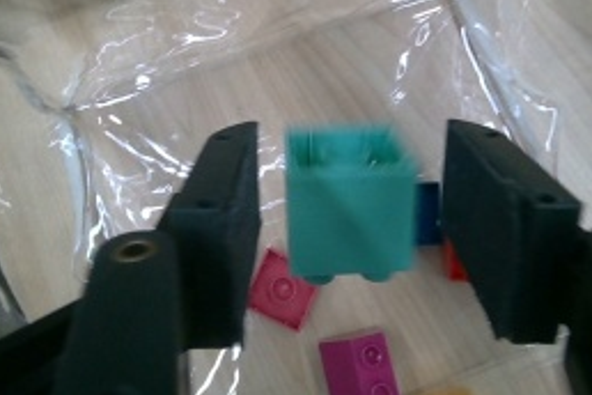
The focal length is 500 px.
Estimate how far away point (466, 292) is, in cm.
25.5
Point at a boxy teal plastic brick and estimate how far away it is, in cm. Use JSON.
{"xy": [352, 194], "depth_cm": 9.2}
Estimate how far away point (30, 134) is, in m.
0.285
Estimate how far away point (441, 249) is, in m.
0.261
